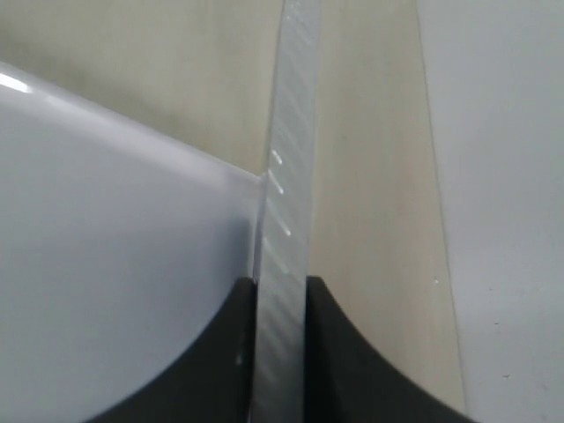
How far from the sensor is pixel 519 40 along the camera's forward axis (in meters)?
0.565

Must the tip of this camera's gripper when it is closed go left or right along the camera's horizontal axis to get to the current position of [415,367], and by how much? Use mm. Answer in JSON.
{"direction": "right", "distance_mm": 133}

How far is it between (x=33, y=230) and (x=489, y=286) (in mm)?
465

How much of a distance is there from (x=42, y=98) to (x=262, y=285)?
207mm

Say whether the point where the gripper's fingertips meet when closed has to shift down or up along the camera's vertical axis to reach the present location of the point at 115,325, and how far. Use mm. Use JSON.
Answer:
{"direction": "down", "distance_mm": 40}

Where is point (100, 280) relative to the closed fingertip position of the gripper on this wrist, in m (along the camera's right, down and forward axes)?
(-0.097, 0.016, 0.116)

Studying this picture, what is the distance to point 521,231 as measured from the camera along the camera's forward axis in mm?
493

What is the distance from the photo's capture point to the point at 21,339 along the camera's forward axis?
0.204m

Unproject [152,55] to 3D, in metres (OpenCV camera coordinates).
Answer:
(-0.091, -0.097, 0.309)

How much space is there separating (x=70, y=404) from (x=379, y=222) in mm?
331

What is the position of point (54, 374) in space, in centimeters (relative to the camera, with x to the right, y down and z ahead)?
(-10.8, 8.7, 21.0)

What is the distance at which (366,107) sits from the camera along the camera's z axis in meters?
0.509

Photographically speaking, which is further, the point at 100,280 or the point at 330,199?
the point at 330,199

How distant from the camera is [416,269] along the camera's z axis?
487 mm

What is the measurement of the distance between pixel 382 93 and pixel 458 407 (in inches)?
14.48

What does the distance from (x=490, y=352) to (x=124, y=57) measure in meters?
0.464

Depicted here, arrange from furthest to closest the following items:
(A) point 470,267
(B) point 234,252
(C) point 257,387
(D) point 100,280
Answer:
(A) point 470,267 > (B) point 234,252 > (D) point 100,280 > (C) point 257,387

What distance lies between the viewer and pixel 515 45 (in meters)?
0.567

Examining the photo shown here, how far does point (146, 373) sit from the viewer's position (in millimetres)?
240

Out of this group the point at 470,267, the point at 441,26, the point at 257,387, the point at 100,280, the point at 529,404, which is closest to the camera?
the point at 257,387

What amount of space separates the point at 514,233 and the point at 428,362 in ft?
0.585

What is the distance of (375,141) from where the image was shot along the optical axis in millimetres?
505

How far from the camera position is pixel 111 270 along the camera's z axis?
0.242 m

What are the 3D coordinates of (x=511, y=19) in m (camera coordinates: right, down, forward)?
(0.307, -0.230, 0.583)

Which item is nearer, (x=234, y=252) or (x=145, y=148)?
(x=145, y=148)

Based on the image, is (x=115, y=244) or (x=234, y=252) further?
(x=234, y=252)

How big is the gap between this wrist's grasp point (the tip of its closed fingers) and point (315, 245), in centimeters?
26.0
